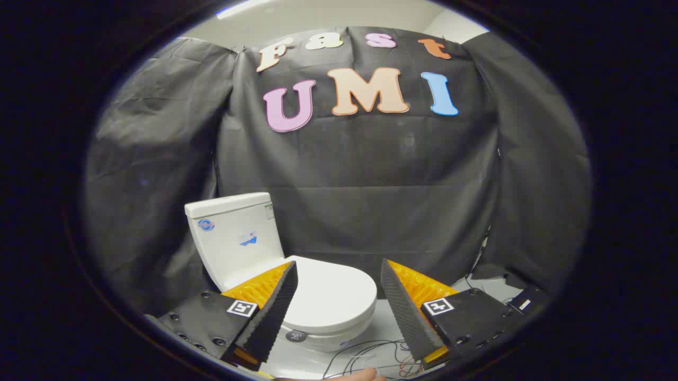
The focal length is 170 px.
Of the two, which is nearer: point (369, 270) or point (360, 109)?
point (360, 109)

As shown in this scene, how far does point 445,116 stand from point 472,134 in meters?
0.19

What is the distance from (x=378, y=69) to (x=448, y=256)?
3.677 ft

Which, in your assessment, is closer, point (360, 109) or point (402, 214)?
point (360, 109)

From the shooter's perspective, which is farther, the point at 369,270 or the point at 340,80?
the point at 369,270

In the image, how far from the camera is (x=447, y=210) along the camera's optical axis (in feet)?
2.38

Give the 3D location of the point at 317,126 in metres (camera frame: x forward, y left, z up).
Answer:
(0.721, 0.116, 0.368)

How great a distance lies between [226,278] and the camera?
0.44m

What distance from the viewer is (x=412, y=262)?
0.76 m

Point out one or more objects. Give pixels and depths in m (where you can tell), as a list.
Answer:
- white lid (328,296)
- dark box (524,301)
- light floor (386,317): 0.573 m

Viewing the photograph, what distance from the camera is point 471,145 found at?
658 mm

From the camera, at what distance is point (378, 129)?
68.4 centimetres

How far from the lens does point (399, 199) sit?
2.462ft

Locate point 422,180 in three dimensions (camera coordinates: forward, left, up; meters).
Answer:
(0.729, -0.360, 0.087)

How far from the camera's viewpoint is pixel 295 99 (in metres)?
0.70

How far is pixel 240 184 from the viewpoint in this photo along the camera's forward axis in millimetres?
810

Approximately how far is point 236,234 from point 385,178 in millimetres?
648

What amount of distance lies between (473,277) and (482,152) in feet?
2.78
